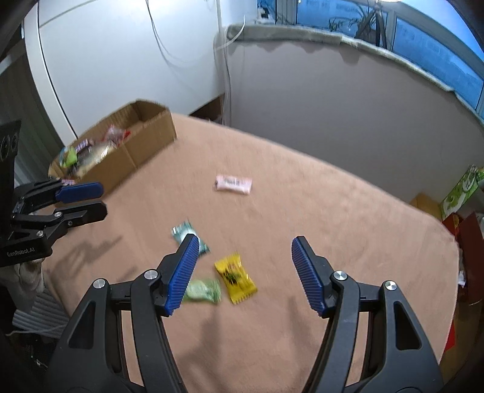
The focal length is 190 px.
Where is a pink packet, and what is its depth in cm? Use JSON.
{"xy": [233, 183], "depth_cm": 25.3}
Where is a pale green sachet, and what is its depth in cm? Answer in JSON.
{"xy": [203, 290], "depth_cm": 16.6}
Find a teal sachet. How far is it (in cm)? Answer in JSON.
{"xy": [181, 230], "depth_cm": 21.1}
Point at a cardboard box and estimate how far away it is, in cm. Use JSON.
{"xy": [145, 141], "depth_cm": 26.9}
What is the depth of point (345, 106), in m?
0.52
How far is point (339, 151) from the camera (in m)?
0.66
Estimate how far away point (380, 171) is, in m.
0.59
